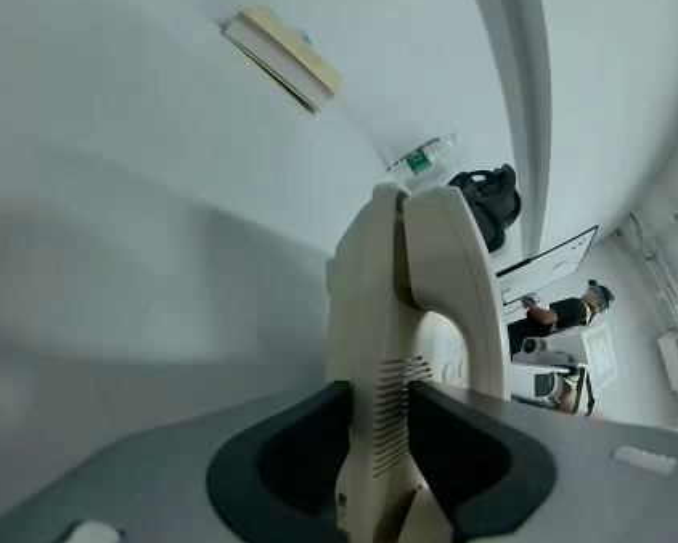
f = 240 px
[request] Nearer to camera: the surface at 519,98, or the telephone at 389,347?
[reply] the telephone at 389,347
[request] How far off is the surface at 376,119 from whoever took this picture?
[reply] 859 mm
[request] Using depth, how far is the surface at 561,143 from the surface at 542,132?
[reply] 135 mm
